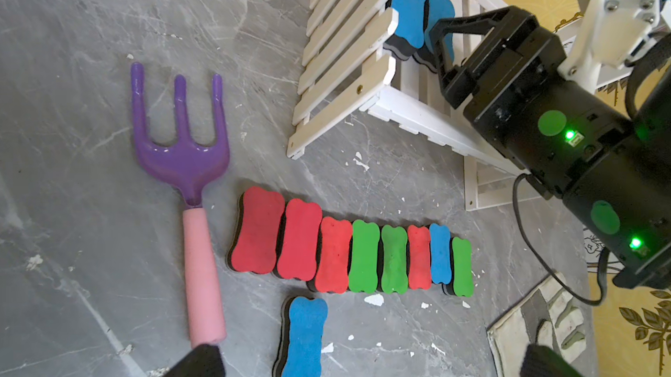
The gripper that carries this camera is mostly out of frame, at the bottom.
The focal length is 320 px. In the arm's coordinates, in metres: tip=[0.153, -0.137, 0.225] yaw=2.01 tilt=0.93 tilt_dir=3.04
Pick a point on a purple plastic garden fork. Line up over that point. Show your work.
Purple plastic garden fork: pixel (182, 161)
Going straight down, the gripper lands at: (220, 312)
Error right in the image: about -0.042 m
Error up in the image: about 0.115 m
Image right, in the arm's axes = (cos(yaw), sin(yaw)) = (cos(2.01), sin(2.01)) = (-0.425, 0.905)
Image up, in the arm's axes = (-sin(yaw), cos(yaw)) = (-0.905, -0.425)
Move = error right * image right + error up * image up = -0.042 * (-0.425, 0.905) + 0.115 * (-0.905, -0.425) = (-0.086, -0.087) m
Target = tip + move = (0.153, -0.137) + (-0.086, -0.087) = (0.067, -0.224) m
Distance to move = sqrt((-0.086)^2 + (-0.087)^2) = 0.122 m
Lined up before the move (within 0.02 m)? 0.122 >= 0.02, so no
